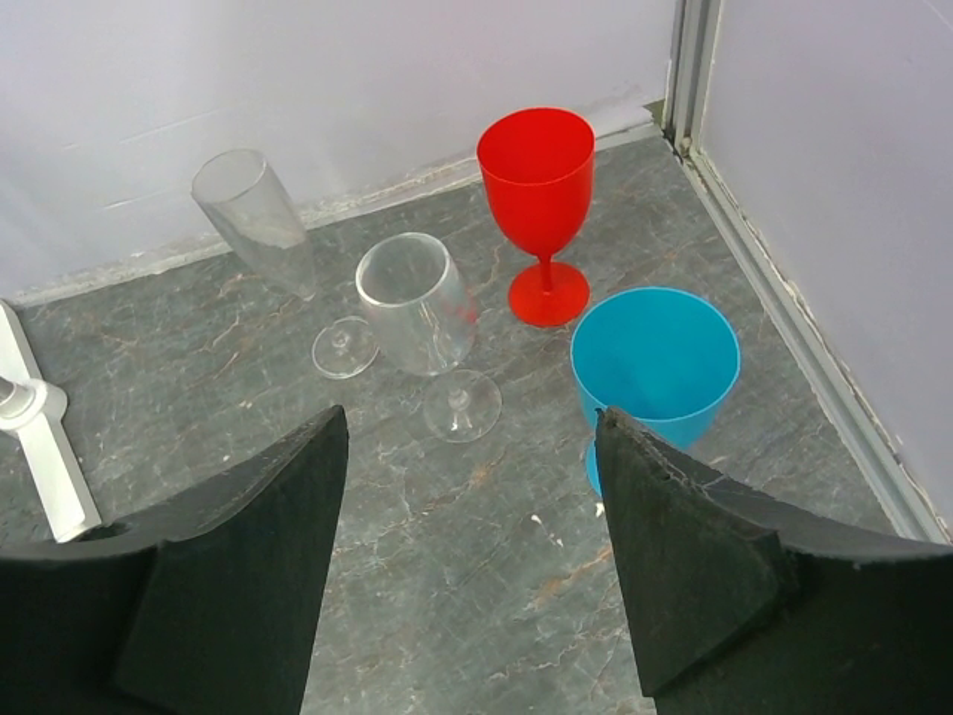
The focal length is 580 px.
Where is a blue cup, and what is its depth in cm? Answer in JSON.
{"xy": [652, 353], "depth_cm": 35.8}
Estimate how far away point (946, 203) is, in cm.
34.1
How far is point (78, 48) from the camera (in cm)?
46.8
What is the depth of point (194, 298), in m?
0.624
